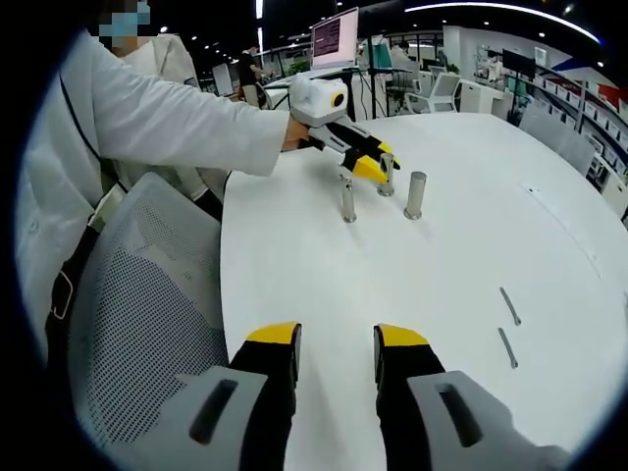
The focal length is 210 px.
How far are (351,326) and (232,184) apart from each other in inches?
14.94

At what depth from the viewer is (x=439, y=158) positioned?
0.370 metres

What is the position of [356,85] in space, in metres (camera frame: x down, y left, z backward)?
(-1.494, -0.297, -1.640)

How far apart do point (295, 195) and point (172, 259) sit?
0.219m

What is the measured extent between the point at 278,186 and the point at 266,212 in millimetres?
71

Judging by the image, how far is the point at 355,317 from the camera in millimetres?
190

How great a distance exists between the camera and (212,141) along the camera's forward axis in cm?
25.5

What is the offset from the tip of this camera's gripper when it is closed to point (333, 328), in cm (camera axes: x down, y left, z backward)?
(2.5, -0.2, -6.1)

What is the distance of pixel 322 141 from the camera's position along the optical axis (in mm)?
277

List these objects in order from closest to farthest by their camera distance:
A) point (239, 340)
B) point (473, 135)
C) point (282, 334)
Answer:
point (282, 334)
point (239, 340)
point (473, 135)

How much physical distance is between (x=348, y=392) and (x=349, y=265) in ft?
0.450

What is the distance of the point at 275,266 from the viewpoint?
9.72 inches

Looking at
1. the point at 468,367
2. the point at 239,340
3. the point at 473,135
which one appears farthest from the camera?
the point at 473,135

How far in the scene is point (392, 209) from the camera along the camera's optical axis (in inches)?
11.15

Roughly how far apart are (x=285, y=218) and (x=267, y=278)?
102 mm

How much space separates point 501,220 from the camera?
9.31 inches

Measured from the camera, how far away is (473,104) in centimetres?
223.2

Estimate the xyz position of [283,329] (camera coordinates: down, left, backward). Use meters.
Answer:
(0.048, 0.022, -0.099)

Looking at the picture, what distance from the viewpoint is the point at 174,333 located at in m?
0.168

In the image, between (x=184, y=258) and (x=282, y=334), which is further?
(x=184, y=258)

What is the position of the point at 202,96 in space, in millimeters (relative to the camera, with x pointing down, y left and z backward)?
(-217, 190, -222)

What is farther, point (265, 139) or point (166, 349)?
point (265, 139)

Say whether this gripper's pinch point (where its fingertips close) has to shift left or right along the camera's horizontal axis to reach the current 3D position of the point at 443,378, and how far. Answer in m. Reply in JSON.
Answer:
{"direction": "right", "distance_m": 0.039}

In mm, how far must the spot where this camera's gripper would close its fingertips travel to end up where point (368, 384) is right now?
75

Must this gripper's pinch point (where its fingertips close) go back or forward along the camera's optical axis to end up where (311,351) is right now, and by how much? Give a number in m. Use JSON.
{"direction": "forward", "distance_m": 0.047}

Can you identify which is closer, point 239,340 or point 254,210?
point 239,340

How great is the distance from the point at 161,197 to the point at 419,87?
3180mm
